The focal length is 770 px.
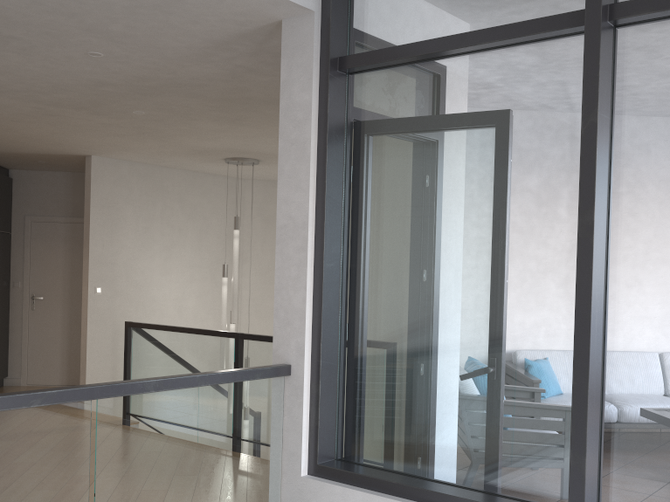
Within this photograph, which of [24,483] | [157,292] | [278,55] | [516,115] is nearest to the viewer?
[24,483]

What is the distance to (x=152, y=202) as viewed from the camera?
29.1 feet

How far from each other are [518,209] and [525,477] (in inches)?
41.0

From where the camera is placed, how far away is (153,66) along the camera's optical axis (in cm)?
457

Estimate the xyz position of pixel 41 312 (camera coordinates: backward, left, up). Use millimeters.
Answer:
(-9686, 3680, -779)

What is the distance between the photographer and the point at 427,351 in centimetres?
328

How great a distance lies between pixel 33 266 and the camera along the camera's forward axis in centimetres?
970

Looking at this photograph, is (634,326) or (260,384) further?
(260,384)

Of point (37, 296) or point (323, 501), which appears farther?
point (37, 296)

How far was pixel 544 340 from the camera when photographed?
116 inches

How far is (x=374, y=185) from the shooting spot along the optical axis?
349cm

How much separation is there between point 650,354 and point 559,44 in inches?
47.2

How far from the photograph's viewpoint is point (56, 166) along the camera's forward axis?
924 cm

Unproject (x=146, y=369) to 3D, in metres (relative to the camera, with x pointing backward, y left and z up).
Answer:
(-7.27, 1.78, -1.12)

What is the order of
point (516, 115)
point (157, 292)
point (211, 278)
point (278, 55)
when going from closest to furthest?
point (516, 115) < point (278, 55) < point (157, 292) < point (211, 278)

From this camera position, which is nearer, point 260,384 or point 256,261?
point 260,384

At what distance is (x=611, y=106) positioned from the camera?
2.83 metres

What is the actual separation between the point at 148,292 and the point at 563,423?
6.64 m

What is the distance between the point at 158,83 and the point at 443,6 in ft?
7.53

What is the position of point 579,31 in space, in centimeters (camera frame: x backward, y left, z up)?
(-292, -91, 81)

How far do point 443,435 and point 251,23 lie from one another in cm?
210

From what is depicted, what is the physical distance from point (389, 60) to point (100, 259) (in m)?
5.72

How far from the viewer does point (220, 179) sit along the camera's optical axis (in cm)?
967
